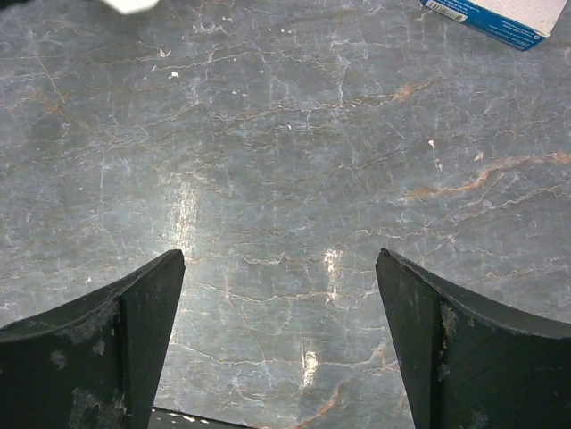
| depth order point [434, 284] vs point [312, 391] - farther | point [312, 391] |
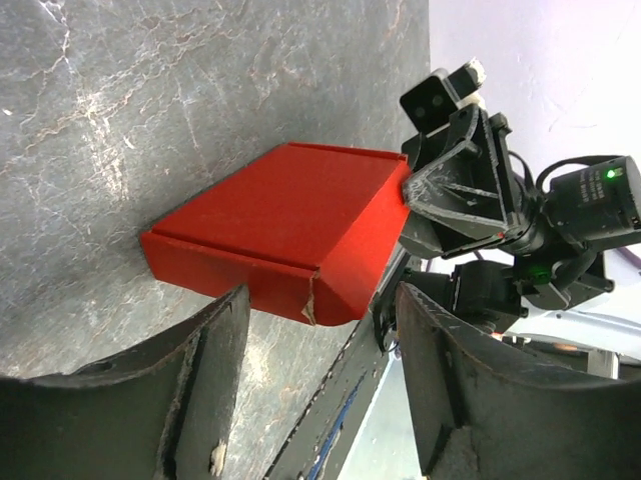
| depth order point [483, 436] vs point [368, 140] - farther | point [368, 140] |
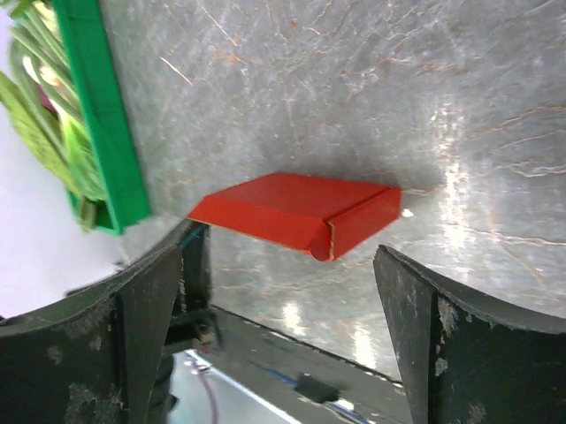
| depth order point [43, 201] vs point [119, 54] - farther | point [43, 201] |
